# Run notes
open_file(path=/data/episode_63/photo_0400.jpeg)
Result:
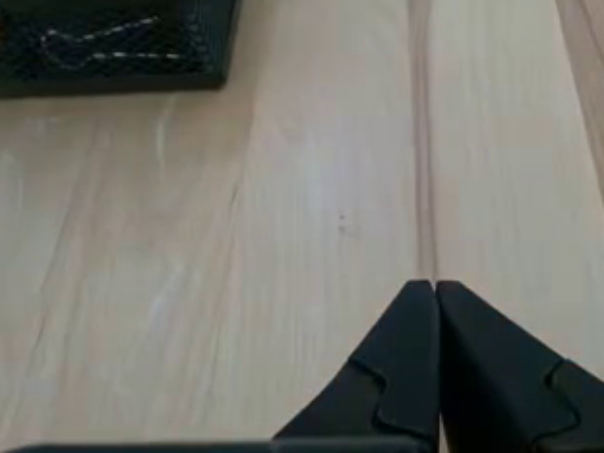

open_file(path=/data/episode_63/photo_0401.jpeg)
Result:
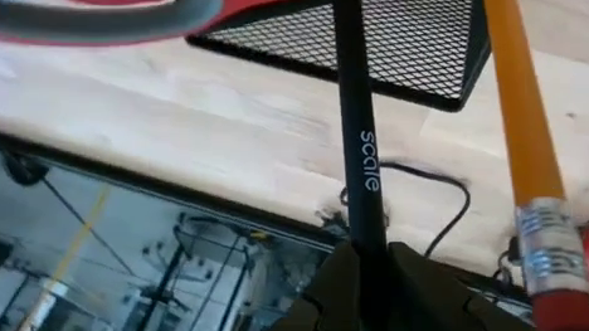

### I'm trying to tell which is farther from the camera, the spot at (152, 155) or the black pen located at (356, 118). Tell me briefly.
The spot at (152, 155), I'd say.

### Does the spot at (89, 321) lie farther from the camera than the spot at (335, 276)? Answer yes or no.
Yes.

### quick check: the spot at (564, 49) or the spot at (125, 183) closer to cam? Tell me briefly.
Closer: the spot at (564, 49)

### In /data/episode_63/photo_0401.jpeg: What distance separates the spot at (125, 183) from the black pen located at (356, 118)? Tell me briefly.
About 0.462 m apart.

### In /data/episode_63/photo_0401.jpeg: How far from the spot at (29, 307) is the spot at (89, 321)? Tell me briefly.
Roughly 0.620 m in a straight line.

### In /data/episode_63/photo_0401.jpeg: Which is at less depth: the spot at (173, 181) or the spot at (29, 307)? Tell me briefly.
The spot at (173, 181) is nearer.

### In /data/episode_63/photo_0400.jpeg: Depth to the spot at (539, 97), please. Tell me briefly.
The camera is 0.171 m from the spot at (539, 97).

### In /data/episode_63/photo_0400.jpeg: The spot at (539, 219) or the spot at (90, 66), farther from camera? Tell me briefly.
The spot at (90, 66), by depth.

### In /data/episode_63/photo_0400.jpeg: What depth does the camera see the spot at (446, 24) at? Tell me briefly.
0.191 m from the camera.

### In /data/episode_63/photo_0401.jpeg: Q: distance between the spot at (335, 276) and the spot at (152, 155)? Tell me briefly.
Somewhere around 0.416 m.

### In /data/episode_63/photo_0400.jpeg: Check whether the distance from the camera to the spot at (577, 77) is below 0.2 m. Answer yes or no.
Yes.

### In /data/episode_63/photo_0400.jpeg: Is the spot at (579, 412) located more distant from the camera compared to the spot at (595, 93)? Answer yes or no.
No.

